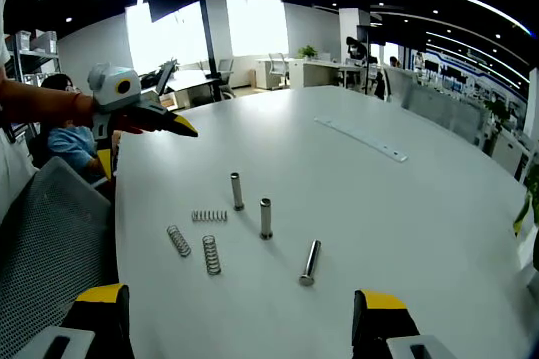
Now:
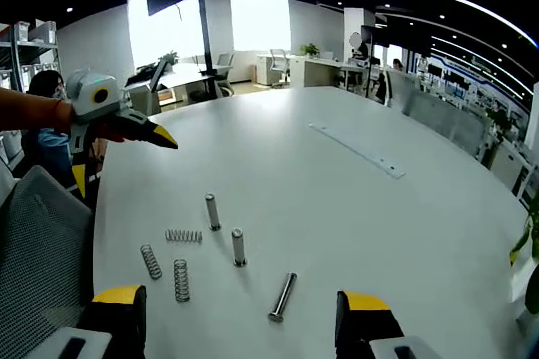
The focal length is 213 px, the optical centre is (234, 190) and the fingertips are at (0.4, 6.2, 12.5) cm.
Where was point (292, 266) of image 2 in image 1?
[314, 237]
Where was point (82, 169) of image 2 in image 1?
[107, 153]
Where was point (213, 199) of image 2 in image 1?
[238, 178]
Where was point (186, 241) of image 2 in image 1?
[212, 220]
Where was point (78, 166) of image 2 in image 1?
[103, 150]
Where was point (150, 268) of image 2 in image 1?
[178, 246]
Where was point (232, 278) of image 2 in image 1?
[259, 250]
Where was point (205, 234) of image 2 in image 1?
[230, 213]
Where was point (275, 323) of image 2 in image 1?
[305, 287]
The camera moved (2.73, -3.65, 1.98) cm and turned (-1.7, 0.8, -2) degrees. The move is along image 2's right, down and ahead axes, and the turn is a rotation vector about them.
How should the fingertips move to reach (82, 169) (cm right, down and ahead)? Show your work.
Same point in image 1: (107, 153)
Lens distortion: too large to triangulate
Depth: about 23.2 cm
Right of the camera: about -20.5 cm
Down from the camera: about -2.8 cm
From the fingertips = (right, down, depth) - fingertips = (-20.5, -2.8, 23.2) - (0.4, 6.2, 12.5) = (-20.9, -9.0, 10.7) cm
Is that point where the fingertips would close? no
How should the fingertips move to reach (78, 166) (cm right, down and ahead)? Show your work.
Same point in image 1: (103, 150)
Lens distortion: too large to triangulate
Depth: about 23.1 cm
Right of the camera: about -21.3 cm
Down from the camera: about -3.3 cm
From the fingertips = (right, down, depth) - fingertips = (-21.3, -3.3, 23.1) - (0.4, 6.2, 12.5) = (-21.7, -9.5, 10.6) cm
Is that point where the fingertips would close? no
